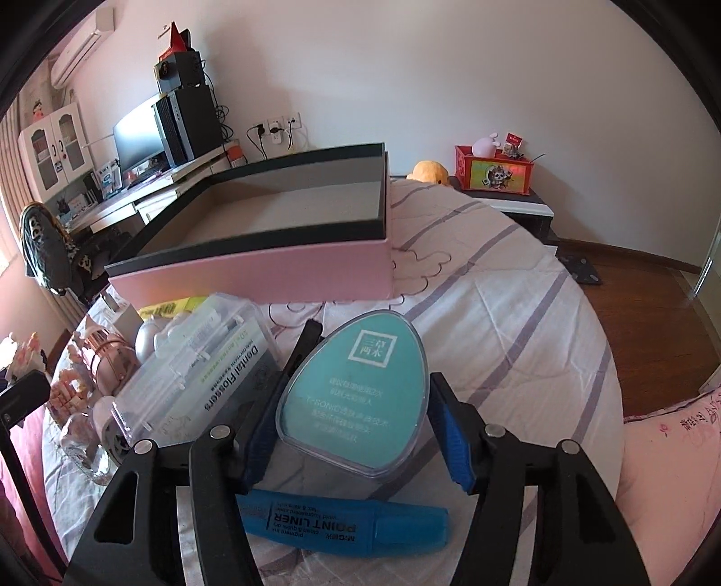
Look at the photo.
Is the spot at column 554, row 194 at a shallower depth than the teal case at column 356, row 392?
no
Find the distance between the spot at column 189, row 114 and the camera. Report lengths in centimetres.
84.3
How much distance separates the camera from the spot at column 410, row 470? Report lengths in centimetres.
10.7
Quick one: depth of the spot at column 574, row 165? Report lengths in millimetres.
980
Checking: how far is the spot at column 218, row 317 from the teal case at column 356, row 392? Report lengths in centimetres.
7.1
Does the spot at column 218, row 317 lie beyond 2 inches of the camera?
yes
